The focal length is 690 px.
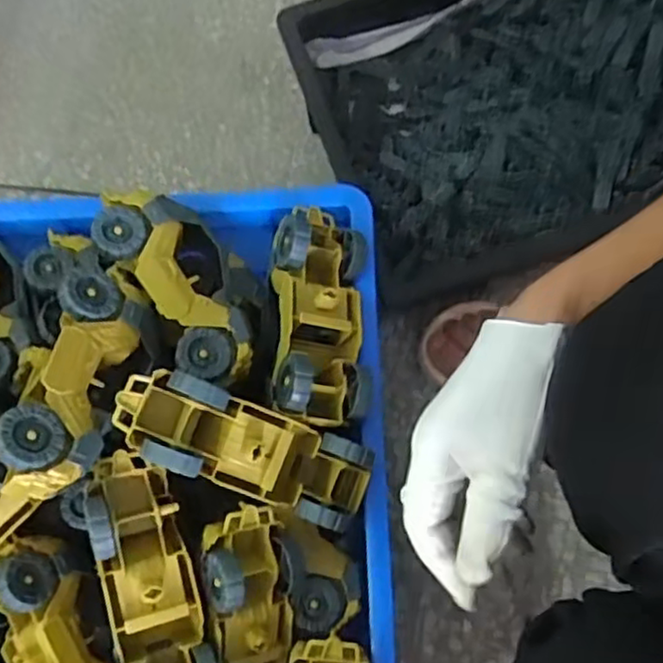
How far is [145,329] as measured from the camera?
0.480 meters

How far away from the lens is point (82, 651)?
464 mm

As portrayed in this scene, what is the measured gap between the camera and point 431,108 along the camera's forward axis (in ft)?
2.215

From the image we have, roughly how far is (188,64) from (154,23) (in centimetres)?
5.7

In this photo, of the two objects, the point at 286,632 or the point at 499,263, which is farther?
the point at 499,263

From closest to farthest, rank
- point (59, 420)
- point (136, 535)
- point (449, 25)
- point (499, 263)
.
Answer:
point (59, 420)
point (136, 535)
point (499, 263)
point (449, 25)

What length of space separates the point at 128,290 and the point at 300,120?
0.999 ft

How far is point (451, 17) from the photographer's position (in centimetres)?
66.3

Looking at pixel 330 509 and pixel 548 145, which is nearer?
pixel 330 509

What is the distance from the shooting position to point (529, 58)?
63.4cm

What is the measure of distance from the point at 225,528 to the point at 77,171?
0.434 m

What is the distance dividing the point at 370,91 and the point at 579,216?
0.234 metres

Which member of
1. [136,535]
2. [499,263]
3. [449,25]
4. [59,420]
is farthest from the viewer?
[449,25]

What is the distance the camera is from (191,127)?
707 mm

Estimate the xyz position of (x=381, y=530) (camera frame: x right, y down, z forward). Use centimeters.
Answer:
(3.4, 14.2, 48.2)

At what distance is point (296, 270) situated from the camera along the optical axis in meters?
0.508

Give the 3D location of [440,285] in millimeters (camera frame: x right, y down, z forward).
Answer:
(91, -38, 592)

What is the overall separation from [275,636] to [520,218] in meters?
0.395

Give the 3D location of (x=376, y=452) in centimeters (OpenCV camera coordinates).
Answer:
(3.1, 8.6, 48.1)

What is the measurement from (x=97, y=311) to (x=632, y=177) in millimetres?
444

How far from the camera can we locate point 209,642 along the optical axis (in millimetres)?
436

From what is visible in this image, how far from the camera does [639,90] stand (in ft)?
1.964

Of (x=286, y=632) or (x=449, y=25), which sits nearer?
(x=286, y=632)
